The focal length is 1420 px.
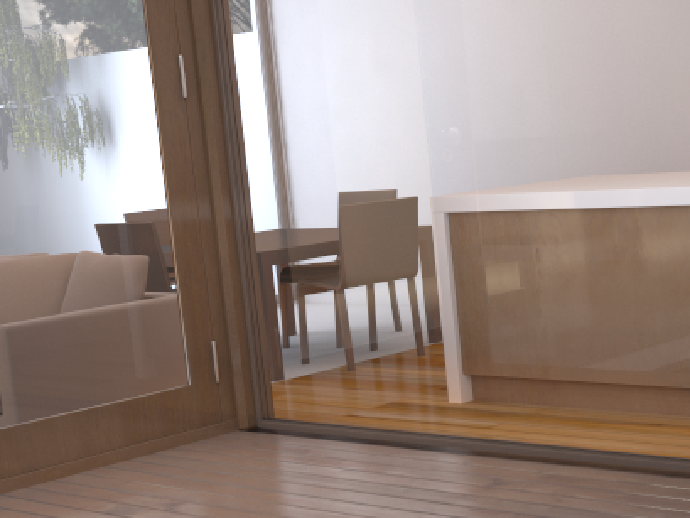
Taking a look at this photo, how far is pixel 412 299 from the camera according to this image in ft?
15.6

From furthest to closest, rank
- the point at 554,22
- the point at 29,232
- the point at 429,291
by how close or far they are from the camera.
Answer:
the point at 29,232, the point at 429,291, the point at 554,22

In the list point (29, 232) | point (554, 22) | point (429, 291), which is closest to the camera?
point (554, 22)

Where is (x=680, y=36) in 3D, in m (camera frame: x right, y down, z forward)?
(0.85, -0.60, 3.75)

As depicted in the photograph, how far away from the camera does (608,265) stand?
406 cm

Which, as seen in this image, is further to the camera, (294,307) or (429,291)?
(294,307)

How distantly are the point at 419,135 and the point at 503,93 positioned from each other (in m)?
0.40

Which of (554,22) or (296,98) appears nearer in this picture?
(554,22)

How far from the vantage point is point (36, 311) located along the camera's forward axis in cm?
505

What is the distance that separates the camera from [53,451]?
16.6 feet

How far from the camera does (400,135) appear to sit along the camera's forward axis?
468 centimetres

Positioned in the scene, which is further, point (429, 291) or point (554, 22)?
point (429, 291)

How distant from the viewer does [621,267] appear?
4016 millimetres

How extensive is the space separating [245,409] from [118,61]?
4.17 feet

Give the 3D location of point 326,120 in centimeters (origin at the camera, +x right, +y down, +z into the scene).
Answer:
(-5, -45, 496)

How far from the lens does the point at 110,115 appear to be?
5.19 m

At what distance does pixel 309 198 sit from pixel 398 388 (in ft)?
2.40

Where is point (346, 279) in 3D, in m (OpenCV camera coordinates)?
(0.02, 0.07, 4.99)

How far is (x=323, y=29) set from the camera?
4912mm

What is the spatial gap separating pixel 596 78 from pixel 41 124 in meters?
1.89

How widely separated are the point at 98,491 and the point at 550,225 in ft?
5.28

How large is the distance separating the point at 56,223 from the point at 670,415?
85.2 inches

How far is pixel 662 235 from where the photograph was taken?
3.88 meters
